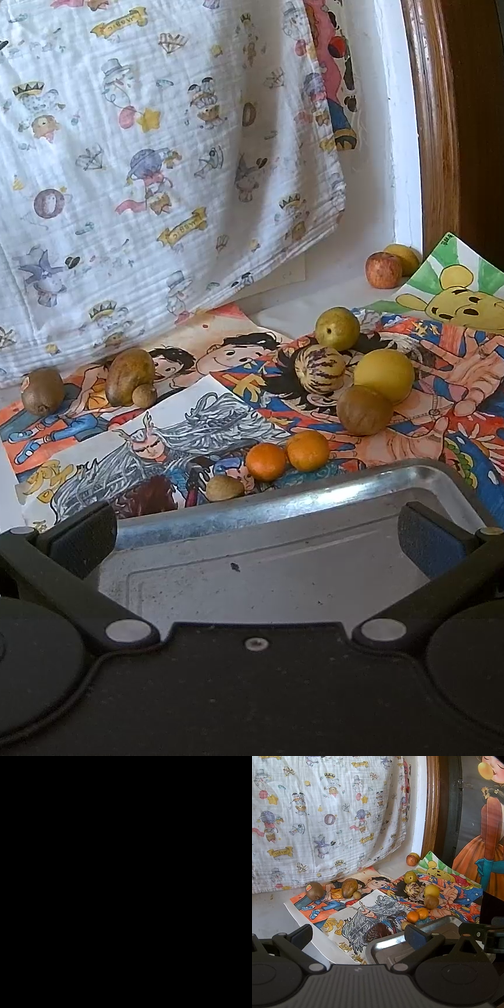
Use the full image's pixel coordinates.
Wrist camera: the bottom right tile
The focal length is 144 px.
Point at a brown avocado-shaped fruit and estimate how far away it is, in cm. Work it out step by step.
Position in the image: (350, 888)
Opposite edges: (342, 895), (356, 879)
Size in pixels = sqrt((356 - 342)^2 + (895 - 879)^2) = 21 px
True size ≈ 6.8 cm
Depth = focal length * true size / size in pixels = 144 * 6.8 / 21 = 46.6 cm
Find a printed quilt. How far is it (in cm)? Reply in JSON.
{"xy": [299, 820], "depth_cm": 33.4}
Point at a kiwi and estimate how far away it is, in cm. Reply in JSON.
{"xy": [314, 890], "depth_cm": 41.6}
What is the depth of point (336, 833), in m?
0.421
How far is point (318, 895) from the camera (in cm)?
41.8
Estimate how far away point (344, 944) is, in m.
0.287
